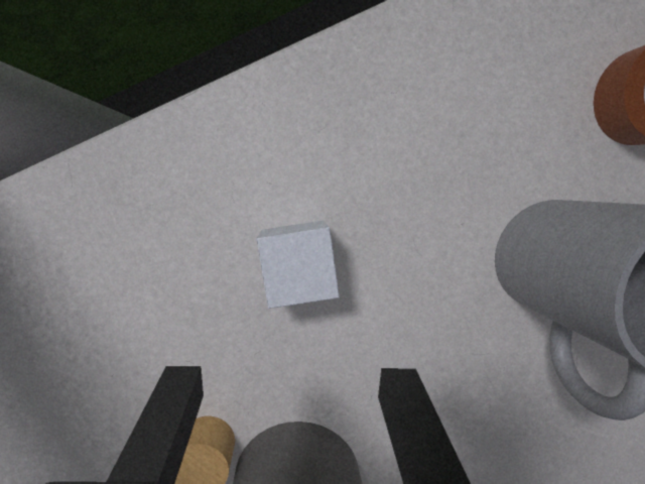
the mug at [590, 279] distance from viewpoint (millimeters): 156
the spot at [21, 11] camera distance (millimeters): 502
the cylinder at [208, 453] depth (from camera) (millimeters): 200
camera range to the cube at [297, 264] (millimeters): 177
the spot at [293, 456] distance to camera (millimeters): 200
